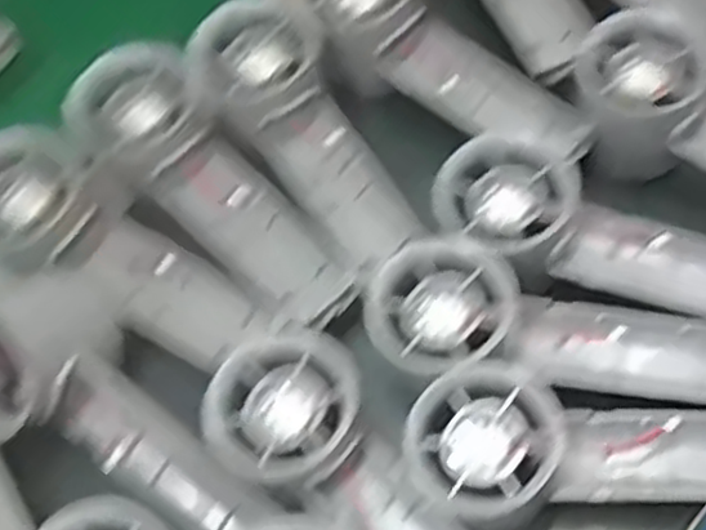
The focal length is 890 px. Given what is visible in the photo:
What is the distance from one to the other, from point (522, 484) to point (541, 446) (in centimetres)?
1.7

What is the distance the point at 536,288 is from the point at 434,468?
3.76 inches

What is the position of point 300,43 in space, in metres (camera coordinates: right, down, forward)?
(-0.022, -0.101, 0.436)

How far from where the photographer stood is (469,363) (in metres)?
0.339

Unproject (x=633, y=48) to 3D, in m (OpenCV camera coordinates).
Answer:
(0.128, -0.098, 0.408)

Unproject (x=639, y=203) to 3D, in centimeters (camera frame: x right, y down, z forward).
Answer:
(14.5, -3.2, 44.2)

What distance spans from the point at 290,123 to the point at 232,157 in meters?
0.033

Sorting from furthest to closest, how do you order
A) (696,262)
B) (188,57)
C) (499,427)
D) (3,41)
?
(3,41), (188,57), (696,262), (499,427)

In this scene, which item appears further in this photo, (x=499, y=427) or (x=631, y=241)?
(x=631, y=241)

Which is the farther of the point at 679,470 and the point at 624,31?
the point at 624,31

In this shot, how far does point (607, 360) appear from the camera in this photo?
0.361m

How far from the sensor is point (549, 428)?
33.0cm

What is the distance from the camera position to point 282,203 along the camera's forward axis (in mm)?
416

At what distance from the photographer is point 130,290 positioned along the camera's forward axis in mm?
409

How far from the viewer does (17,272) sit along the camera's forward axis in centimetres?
41.8

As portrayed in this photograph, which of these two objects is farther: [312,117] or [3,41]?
[3,41]

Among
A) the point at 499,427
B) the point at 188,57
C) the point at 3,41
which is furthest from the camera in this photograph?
the point at 3,41

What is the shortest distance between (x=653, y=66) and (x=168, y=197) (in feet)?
0.750

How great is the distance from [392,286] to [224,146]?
11.5 centimetres

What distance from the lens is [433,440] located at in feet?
1.097

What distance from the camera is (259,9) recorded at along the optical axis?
441 mm

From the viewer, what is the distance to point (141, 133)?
43.3 cm

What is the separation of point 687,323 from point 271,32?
0.233 meters
